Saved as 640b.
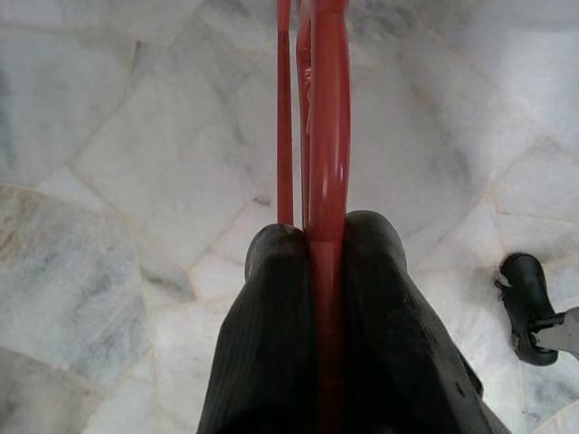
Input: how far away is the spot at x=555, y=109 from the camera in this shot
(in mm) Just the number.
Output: 616
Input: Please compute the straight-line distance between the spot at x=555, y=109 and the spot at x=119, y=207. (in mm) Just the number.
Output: 785
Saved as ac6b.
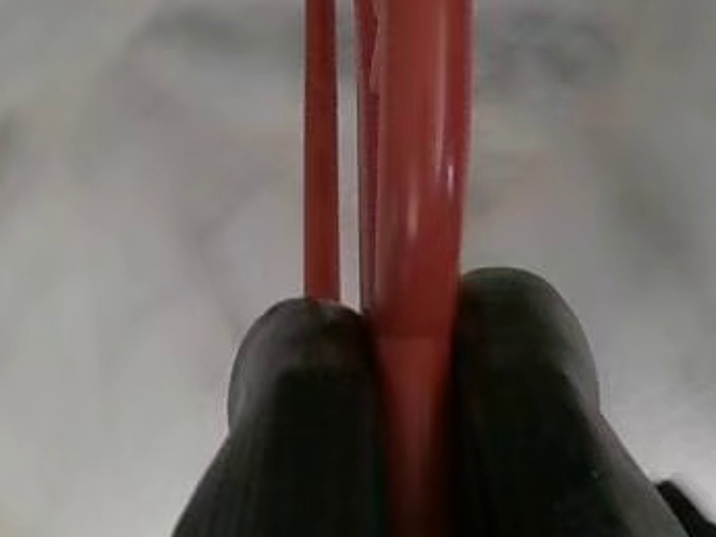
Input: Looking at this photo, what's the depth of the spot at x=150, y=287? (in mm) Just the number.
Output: 668
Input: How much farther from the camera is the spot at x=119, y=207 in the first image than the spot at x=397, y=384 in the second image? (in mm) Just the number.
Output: 613
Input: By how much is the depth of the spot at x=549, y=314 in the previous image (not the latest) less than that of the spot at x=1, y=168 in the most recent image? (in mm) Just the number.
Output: 144
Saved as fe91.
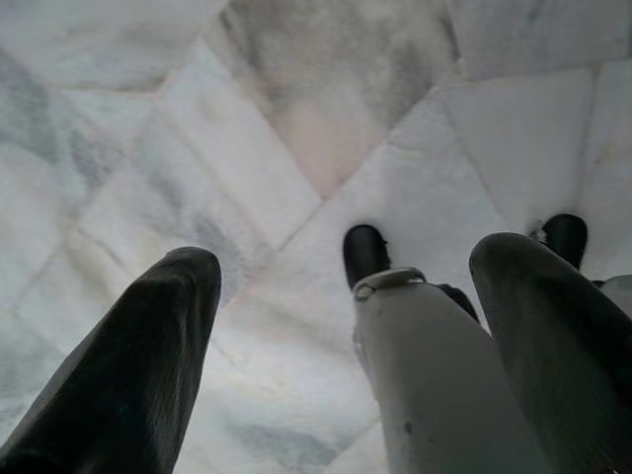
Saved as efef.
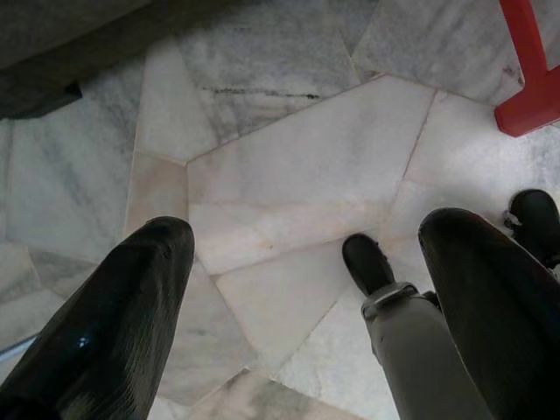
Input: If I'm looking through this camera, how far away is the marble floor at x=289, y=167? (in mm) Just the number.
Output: 661
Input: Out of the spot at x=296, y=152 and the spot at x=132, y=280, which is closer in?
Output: spot at x=132, y=280
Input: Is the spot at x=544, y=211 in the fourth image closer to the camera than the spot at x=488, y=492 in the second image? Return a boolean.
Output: false
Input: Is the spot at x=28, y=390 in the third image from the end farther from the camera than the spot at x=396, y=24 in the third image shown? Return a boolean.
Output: true
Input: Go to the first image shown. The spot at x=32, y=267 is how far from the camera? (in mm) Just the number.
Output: 709
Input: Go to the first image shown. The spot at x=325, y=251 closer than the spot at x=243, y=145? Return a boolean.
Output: true
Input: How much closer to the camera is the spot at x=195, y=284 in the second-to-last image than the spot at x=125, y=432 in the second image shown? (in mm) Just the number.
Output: 587
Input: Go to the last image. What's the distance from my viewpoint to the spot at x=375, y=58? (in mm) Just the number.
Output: 621
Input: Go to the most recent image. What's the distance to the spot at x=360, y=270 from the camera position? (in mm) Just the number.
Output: 608
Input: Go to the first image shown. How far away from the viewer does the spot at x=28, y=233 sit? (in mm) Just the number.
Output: 707
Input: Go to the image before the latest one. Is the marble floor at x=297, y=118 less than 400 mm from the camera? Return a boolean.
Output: false
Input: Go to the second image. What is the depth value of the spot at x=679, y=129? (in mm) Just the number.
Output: 632
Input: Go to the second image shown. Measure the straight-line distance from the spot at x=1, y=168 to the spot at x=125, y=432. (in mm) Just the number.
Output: 258
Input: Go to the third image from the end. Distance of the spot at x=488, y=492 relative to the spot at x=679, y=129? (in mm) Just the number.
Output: 624
